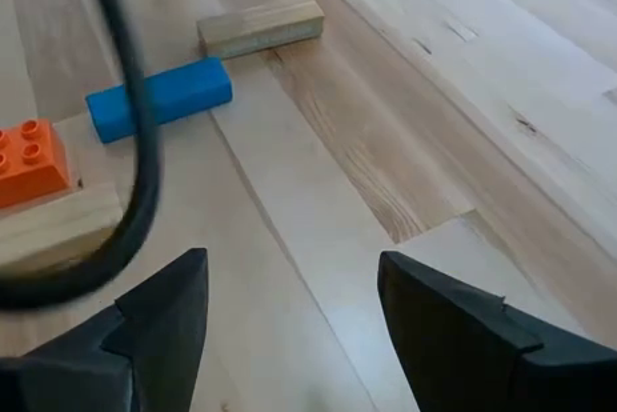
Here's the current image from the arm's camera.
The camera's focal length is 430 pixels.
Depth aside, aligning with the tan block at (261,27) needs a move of 0.008m to the left and 0.058m up.
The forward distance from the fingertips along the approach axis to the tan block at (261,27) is 0.180m.
